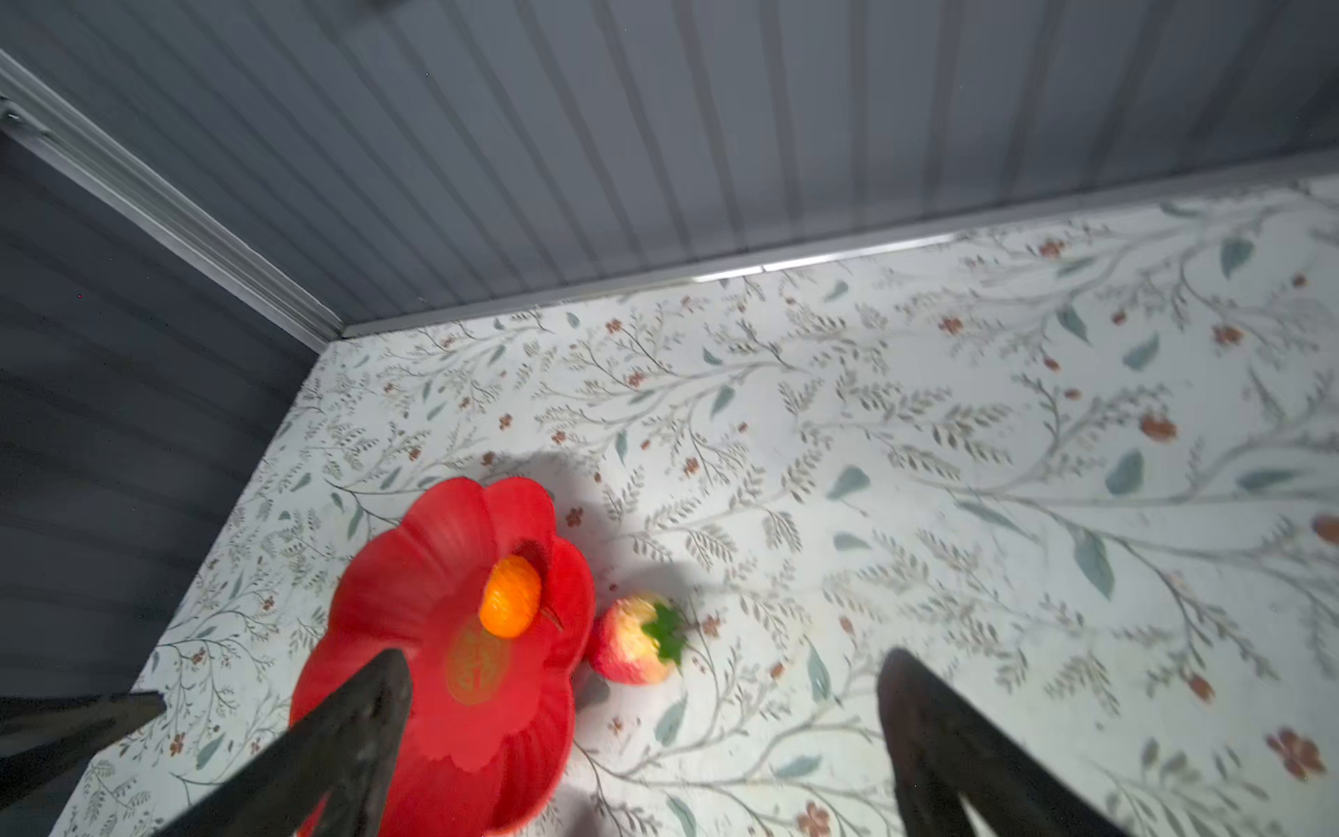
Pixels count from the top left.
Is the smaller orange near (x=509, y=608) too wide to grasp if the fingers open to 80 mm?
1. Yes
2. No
2

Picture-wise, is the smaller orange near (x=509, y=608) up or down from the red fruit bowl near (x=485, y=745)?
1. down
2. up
2

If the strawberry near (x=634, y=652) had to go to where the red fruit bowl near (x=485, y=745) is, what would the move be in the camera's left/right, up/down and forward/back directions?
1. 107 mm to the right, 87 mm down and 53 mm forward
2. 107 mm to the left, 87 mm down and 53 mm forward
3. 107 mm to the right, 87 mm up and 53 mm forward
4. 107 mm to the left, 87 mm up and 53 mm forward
2

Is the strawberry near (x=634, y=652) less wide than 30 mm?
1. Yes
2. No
2

